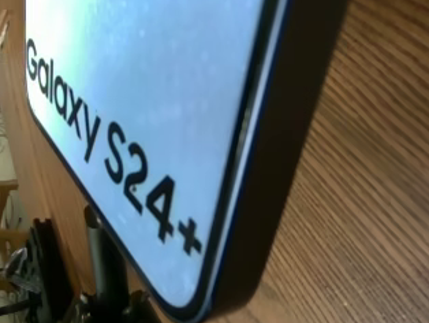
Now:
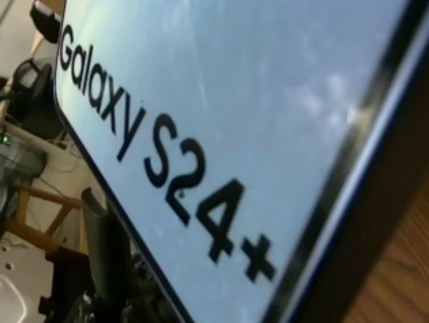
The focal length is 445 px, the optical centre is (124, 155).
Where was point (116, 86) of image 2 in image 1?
moved
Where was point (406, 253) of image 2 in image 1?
hidden
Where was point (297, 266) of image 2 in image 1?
on the gripper
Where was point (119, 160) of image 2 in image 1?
moved
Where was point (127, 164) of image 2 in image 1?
moved
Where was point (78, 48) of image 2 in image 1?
moved
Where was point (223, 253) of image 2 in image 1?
on the gripper
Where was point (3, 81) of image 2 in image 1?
out of view
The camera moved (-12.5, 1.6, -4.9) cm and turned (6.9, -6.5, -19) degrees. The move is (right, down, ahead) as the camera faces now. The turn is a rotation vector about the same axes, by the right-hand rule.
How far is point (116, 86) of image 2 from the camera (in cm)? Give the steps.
In image 1: it moved, so can't triangulate
Depth by eye ≈ 6.4 cm
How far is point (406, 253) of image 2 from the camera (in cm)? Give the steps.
In image 1: hidden, so can't triangulate
Depth by eye ≈ 30.1 cm
